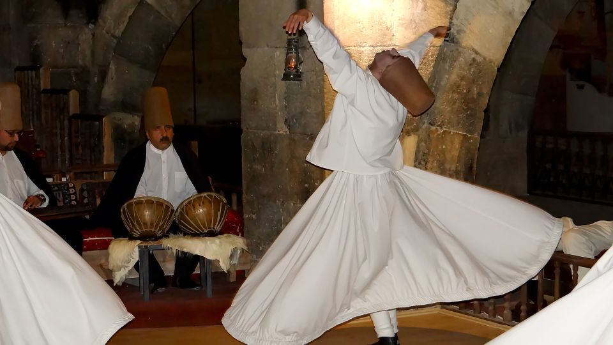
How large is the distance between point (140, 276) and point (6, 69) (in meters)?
5.11

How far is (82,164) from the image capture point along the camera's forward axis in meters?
9.70

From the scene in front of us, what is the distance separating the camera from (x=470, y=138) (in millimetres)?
6578

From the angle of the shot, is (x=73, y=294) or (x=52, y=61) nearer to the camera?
(x=73, y=294)

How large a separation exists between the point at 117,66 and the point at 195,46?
5.87 feet

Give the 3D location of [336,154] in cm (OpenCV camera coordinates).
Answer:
(16, -10, 498)

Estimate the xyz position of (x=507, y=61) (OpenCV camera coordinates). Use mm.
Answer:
(2392, -1316, 10844)

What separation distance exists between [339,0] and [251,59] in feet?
3.17

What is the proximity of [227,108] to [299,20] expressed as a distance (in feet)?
25.2

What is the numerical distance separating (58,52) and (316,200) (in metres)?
6.49

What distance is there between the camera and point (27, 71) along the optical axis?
32.9 ft

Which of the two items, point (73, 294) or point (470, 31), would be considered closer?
point (73, 294)

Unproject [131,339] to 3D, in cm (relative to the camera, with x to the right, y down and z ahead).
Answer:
(-108, 103, 563)

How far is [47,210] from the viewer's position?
255 inches

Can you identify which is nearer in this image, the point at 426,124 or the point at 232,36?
the point at 426,124

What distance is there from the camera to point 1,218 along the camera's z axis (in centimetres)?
455

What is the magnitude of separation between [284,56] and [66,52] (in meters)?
4.90

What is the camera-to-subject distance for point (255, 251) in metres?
7.09

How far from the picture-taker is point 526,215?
16.4 feet

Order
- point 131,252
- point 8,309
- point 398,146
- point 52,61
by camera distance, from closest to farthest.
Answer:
point 8,309, point 398,146, point 131,252, point 52,61

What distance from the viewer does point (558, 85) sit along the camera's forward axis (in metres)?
11.7

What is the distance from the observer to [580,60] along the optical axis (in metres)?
11.3

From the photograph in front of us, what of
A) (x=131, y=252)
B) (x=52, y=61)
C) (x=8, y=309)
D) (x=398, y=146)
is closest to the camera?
(x=8, y=309)
